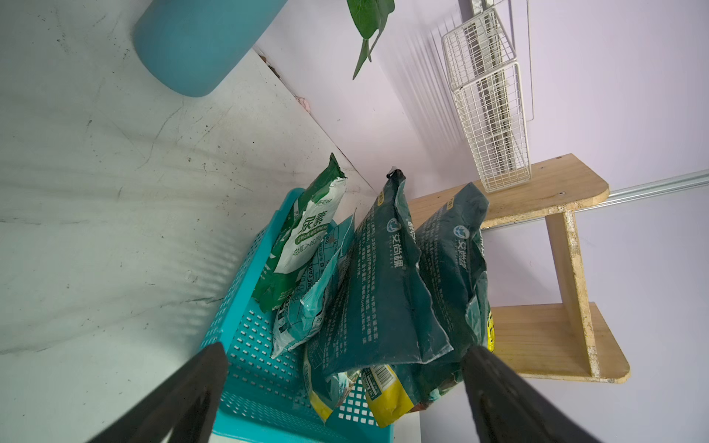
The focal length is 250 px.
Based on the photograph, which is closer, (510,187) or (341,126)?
(510,187)

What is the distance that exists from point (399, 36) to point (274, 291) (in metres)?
0.463

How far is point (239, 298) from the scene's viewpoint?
0.240 meters

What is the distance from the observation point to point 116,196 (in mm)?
261

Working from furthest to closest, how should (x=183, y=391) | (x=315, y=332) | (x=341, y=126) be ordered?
(x=341, y=126) → (x=315, y=332) → (x=183, y=391)

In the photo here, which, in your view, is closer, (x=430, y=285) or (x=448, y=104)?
(x=430, y=285)

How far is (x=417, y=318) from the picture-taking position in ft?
0.642

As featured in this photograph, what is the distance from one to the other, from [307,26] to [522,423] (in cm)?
55.5

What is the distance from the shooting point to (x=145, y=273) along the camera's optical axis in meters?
0.268

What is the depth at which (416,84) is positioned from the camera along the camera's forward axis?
52.8 centimetres

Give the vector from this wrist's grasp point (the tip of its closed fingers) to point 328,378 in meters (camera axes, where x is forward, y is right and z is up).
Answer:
(0.172, -0.022, -0.110)

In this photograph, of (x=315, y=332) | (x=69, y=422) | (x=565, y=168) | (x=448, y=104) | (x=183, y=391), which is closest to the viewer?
(x=183, y=391)

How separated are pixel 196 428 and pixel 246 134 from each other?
1.363 feet

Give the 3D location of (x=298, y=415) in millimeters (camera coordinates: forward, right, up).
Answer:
(376, -75, -278)

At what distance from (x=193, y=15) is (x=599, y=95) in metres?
0.732

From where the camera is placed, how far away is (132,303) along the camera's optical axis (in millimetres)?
253

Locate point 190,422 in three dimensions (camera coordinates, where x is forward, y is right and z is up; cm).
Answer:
(7.7, -4.9, -5.9)

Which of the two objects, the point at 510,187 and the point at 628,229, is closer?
the point at 510,187

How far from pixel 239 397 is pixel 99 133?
0.311m

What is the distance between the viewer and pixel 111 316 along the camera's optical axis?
0.784ft

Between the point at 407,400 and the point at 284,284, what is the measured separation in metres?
0.228

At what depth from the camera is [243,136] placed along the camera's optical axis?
0.420m

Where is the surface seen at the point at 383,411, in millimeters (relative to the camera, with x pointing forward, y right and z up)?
(362, 51, -262)

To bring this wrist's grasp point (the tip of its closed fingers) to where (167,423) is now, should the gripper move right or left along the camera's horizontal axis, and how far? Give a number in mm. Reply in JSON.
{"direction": "left", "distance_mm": 47}

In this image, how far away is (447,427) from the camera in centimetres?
73.6

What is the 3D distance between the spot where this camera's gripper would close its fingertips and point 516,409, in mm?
54

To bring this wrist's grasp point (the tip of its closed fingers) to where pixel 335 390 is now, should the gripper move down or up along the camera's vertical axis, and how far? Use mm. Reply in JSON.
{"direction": "down", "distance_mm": 137}
